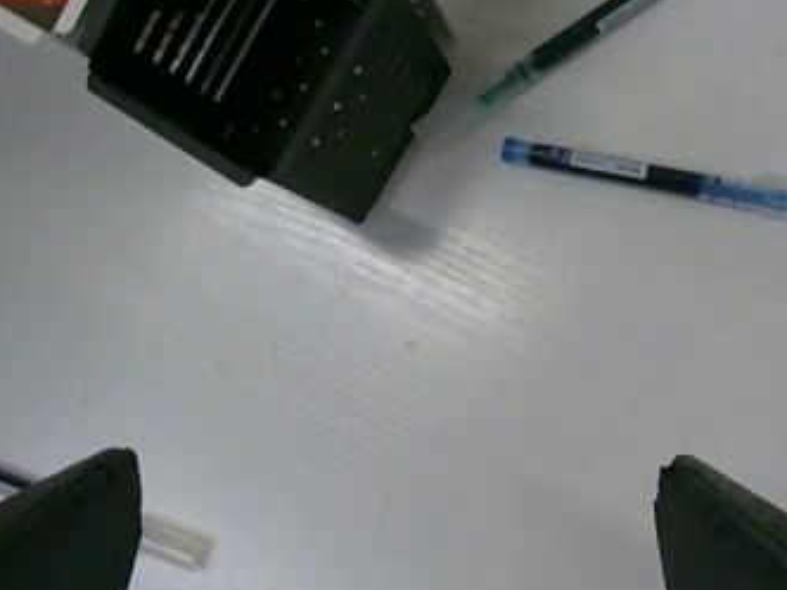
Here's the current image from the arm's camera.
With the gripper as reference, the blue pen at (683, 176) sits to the right.
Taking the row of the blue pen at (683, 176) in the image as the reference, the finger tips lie below it.
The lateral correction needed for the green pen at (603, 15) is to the right.
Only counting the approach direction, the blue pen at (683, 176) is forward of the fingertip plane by 201 mm.
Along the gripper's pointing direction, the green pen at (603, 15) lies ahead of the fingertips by 255 mm.
